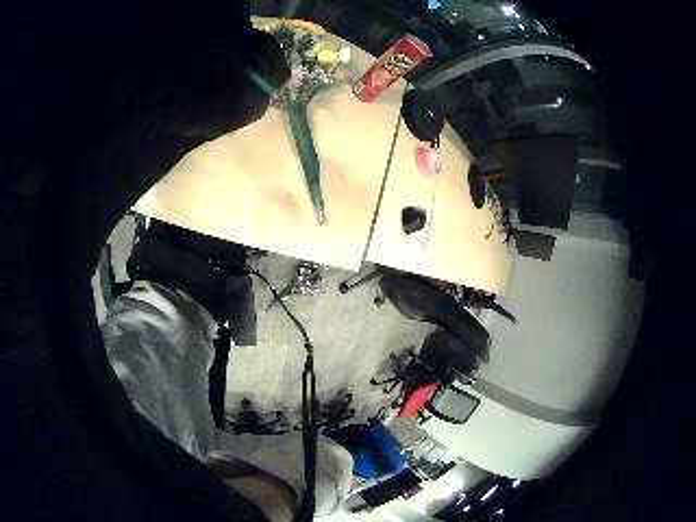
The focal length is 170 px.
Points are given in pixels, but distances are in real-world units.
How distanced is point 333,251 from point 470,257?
77.2 cm

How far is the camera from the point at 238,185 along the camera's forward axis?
0.278 metres

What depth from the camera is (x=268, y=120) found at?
0.982 ft

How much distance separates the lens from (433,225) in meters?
0.602

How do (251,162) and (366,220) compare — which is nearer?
(251,162)

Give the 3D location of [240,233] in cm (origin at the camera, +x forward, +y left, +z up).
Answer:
(28.5, 21.2, 0.8)

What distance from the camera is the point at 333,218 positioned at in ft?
1.272

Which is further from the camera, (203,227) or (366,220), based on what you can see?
(366,220)

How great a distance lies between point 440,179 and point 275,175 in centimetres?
63.9

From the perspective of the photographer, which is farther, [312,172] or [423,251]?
[423,251]

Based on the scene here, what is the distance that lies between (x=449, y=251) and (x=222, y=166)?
2.623ft

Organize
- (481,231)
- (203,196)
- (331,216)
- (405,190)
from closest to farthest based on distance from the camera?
(203,196) < (331,216) < (405,190) < (481,231)

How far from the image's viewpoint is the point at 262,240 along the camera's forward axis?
309 millimetres

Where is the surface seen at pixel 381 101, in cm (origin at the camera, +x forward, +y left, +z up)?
(46.5, -10.3, 46.7)

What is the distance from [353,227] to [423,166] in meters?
0.359

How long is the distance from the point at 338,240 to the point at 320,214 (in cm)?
7.4

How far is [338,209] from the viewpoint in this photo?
393 mm

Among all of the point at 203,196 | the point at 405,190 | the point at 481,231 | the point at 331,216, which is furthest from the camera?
the point at 481,231

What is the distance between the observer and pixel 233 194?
274mm

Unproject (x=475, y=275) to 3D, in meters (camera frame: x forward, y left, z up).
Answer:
(0.797, -0.696, -0.210)

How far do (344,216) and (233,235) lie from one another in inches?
9.67

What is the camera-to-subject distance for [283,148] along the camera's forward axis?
321mm

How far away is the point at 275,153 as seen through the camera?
0.312m
